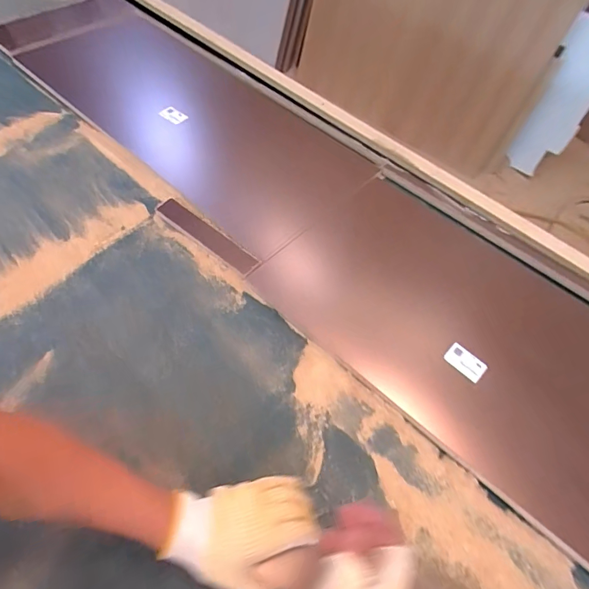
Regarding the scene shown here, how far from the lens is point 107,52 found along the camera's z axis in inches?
41.92

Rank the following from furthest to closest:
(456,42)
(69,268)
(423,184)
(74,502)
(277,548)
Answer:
1. (456,42)
2. (423,184)
3. (69,268)
4. (277,548)
5. (74,502)

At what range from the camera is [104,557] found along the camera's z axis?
1.545ft

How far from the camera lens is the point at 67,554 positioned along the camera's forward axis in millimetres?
466

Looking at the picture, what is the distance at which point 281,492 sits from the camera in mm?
492

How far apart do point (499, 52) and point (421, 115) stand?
0.433m

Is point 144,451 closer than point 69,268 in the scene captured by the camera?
Yes

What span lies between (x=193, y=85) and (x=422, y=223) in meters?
0.783

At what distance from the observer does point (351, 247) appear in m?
1.070

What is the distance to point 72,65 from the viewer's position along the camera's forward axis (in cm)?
107.0

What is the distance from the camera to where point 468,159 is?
2.068 metres

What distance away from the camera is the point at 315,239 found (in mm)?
1175

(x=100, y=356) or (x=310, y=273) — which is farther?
(x=310, y=273)

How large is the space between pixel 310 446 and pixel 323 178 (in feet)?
2.412

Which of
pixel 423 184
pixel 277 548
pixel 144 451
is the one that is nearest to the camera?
pixel 277 548

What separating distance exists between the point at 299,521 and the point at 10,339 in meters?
0.510

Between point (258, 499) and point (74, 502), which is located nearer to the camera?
point (74, 502)

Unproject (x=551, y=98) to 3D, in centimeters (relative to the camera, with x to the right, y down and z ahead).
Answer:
(115.6, -88.2, 178.0)

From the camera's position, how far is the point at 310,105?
37.47 inches

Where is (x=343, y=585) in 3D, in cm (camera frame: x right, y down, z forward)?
(3.9, 23.5, 31.9)

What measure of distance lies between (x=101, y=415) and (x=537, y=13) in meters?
2.178

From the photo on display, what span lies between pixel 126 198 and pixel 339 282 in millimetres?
595

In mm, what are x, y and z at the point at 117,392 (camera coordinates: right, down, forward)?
(-264, 146, 591)
